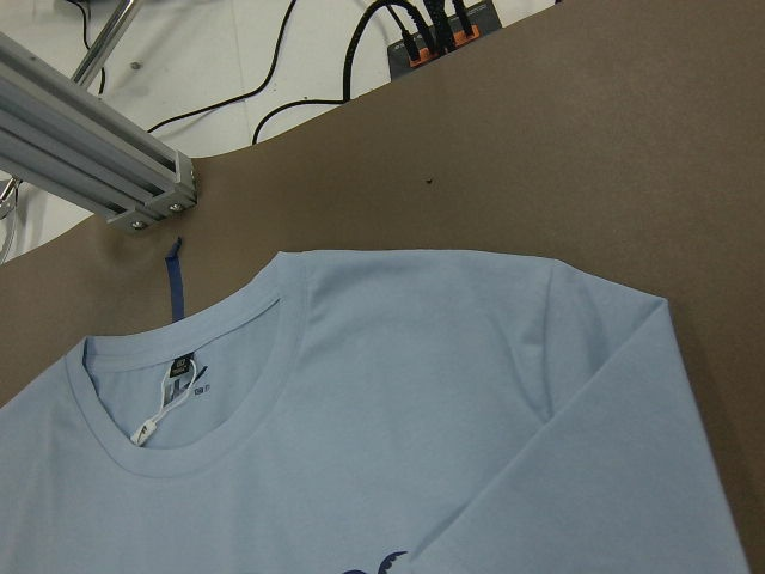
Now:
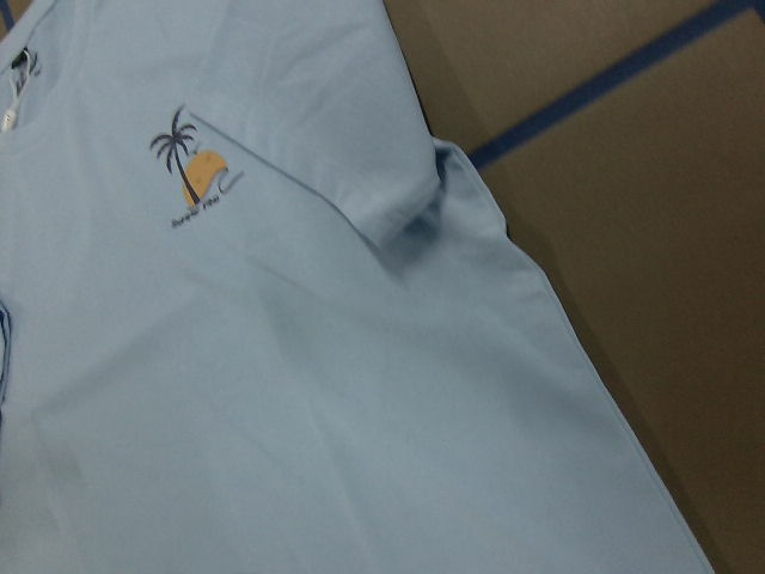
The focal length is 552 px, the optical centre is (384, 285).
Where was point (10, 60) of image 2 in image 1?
[167, 358]
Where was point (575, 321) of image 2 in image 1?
out of view
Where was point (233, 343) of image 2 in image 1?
out of view
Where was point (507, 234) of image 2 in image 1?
out of view
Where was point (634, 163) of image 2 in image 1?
out of view
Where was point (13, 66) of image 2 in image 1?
[172, 372]
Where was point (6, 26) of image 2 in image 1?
[172, 314]
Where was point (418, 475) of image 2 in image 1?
out of view
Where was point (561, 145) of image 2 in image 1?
out of view
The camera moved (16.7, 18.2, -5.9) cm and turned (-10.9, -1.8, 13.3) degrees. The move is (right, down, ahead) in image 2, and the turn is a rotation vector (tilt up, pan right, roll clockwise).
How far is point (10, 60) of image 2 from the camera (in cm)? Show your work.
Match in image 1: (167, 358)
Lens distortion: small
Without the rotation = (167, 358) rotated by (10.9, 1.8, -13.3) degrees = (200, 298)
Disparity in y = 298 - 60 = 238 px
Pixels from centre = 298 - 285 = 13 px
Depth = (focal length · move down - pixels from centre · move ahead) / disparity = (552 · 18.2 - 13 · (-5.9)) / 238 = (10046.4 - (-76.7)) / 238 = 10123.1 / 238 = 42.5 cm
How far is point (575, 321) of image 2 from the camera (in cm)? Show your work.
Match in image 1: out of view, so can't triangulate
Estimated depth ≈ 24.3 cm
